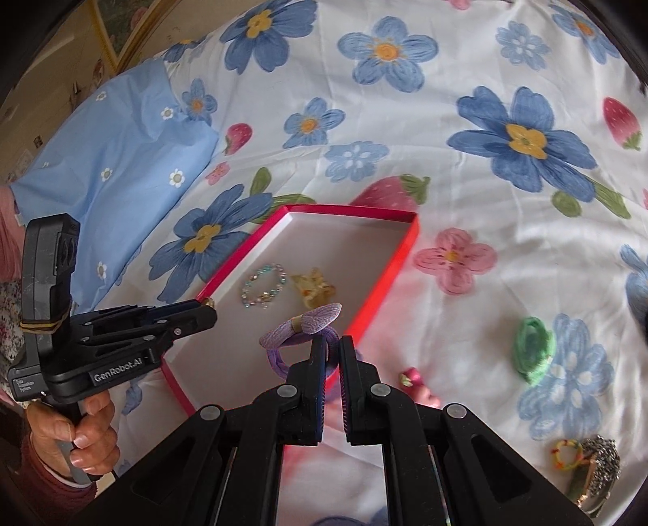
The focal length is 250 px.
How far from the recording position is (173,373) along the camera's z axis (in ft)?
0.809

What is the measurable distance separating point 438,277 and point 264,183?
377mm

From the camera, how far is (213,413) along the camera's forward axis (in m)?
0.064

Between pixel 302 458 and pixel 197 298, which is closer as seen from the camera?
pixel 302 458

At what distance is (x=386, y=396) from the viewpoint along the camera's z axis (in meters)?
0.074

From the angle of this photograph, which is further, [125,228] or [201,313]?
[125,228]

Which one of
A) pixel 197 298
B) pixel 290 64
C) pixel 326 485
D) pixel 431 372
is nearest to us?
pixel 326 485

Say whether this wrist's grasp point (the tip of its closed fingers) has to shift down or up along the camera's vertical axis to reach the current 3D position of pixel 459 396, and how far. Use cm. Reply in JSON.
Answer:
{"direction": "down", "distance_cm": 4.9}

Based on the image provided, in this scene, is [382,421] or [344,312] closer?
[382,421]

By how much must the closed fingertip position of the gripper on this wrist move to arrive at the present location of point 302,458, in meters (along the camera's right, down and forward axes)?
(-0.020, 0.096, 0.017)

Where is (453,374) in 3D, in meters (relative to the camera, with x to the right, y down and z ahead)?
(0.093, 0.072, 0.159)

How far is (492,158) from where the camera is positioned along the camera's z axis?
0.287 meters

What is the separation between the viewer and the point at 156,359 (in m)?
0.114

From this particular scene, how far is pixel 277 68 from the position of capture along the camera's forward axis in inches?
15.40

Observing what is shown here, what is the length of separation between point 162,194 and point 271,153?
1.043 ft

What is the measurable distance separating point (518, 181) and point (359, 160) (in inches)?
10.14

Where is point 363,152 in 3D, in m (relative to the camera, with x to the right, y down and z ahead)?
(0.059, -0.210, 0.381)

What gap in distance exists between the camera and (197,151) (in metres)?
0.563

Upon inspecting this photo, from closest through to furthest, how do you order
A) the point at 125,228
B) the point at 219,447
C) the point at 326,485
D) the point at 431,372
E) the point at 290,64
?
1. the point at 219,447
2. the point at 326,485
3. the point at 431,372
4. the point at 290,64
5. the point at 125,228

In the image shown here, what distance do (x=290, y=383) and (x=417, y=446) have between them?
0.051 meters

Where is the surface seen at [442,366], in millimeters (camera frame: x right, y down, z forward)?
(86, 68, 166)

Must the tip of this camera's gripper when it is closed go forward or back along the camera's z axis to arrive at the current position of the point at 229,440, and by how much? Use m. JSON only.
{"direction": "back", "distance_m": 0.067}

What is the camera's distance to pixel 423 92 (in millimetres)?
336

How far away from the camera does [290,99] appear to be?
448 millimetres

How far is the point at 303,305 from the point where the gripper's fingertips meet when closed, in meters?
0.126

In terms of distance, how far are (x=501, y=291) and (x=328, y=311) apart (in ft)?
0.535

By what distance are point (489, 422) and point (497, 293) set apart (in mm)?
111
